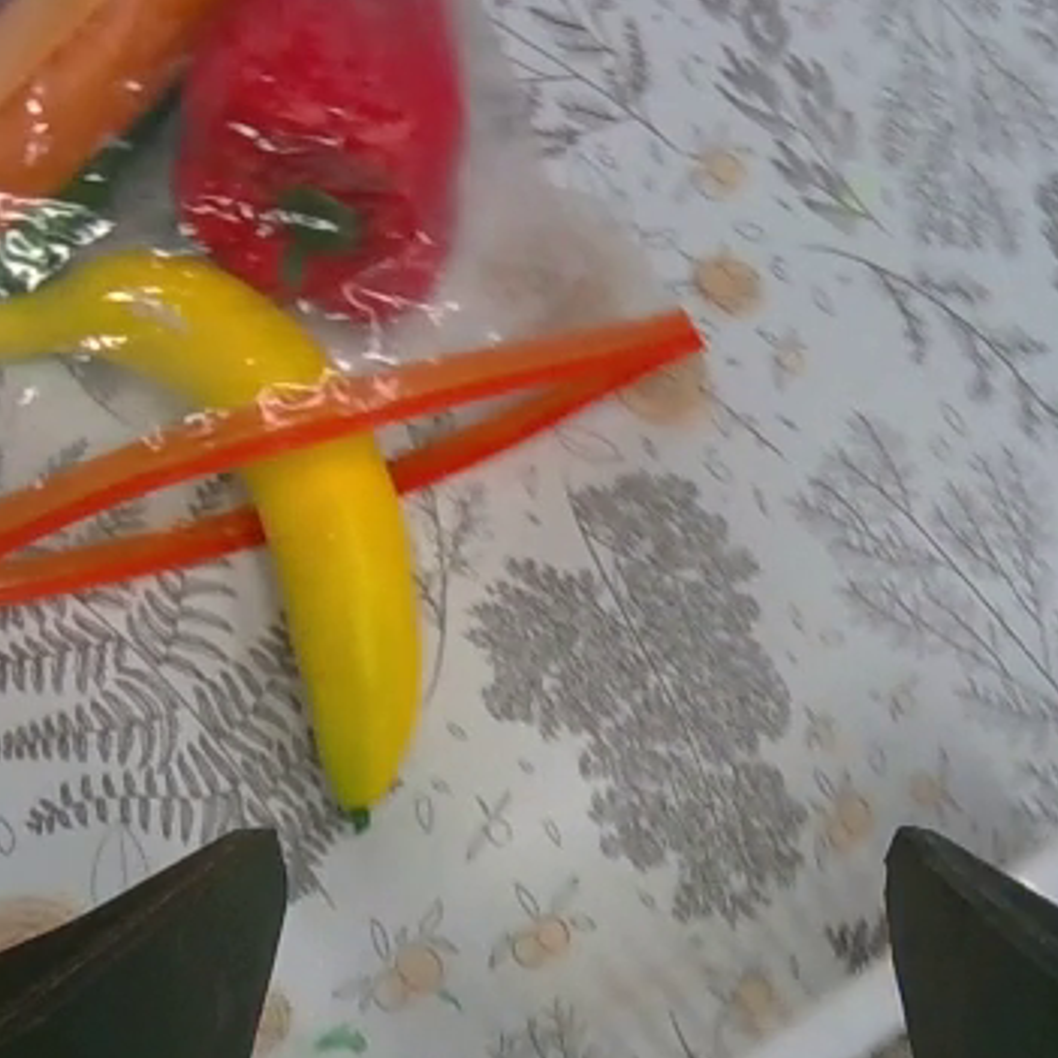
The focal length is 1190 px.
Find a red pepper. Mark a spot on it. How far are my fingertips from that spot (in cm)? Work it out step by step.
Where the fingertips would meet: at (580, 856), depth ≈ 14.9 cm
Red pepper: at (327, 134), depth ≈ 27.5 cm
Ahead = object depth - fingertip depth = 27.5 - 14.9 = 12.6 cm
Right of the fingertips ≈ -6.1 cm
Down from the fingertips ≈ -15.2 cm
Distance = √(ahead² + right² + down²) = √(12.6² + (-6.1)² + (-15.2)²) = 20.7 cm
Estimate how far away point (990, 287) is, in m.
0.38
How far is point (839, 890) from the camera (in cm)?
34.4
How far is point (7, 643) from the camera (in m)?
0.30
